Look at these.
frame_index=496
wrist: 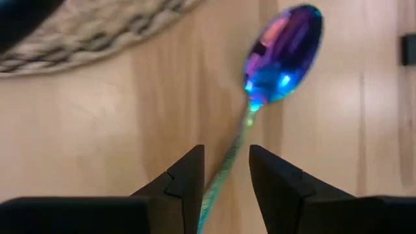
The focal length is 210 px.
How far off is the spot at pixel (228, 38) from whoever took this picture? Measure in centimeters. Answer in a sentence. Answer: The estimated depth of the spot at pixel (228, 38) from the camera is 15.2 cm.
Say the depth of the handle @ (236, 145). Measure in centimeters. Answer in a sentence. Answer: Seen from the camera, the handle @ (236, 145) lies at a depth of 15.3 cm.
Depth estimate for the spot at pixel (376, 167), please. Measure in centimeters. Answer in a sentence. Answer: From the viewpoint of this photo, the spot at pixel (376, 167) is 17.7 cm away.
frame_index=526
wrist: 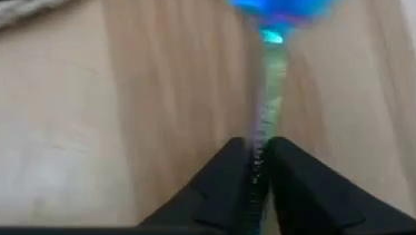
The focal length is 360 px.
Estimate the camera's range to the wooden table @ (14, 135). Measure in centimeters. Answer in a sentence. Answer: From the viewpoint of this photo, the wooden table @ (14, 135) is 10.2 cm away.
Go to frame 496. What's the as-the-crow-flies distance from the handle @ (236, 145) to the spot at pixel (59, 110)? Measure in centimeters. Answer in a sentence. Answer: Measured point to point, the handle @ (236, 145) and the spot at pixel (59, 110) are 11.8 cm apart.
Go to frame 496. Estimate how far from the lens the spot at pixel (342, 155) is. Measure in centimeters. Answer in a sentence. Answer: The range from the camera to the spot at pixel (342, 155) is 17.0 cm.
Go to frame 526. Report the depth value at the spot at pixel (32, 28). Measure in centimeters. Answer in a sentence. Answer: The spot at pixel (32, 28) sits 10.7 cm from the camera.
